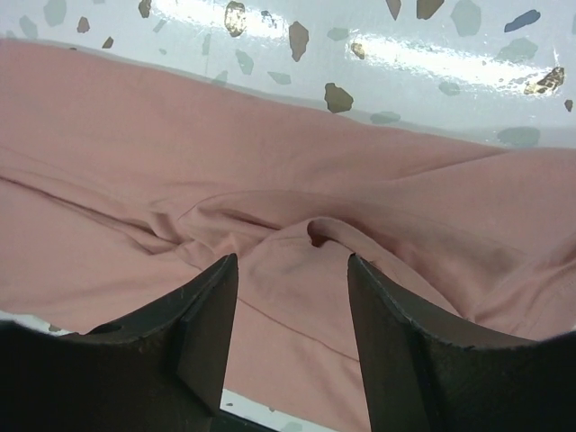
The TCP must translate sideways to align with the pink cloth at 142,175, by 110 mm to the left.
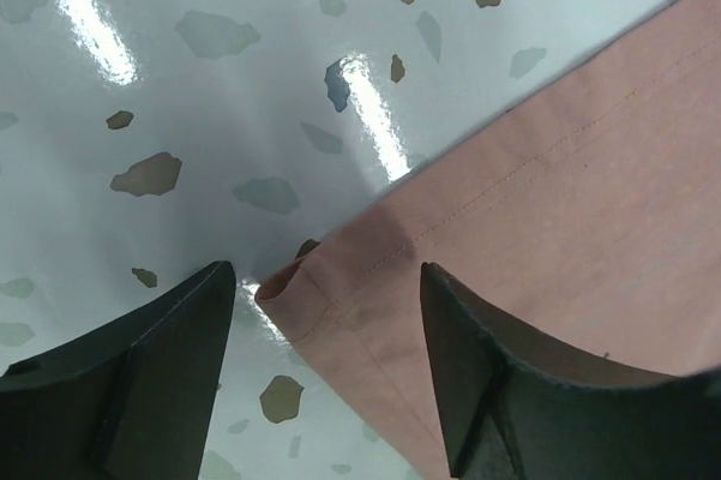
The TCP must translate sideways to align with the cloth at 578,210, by 92 mm to the right.
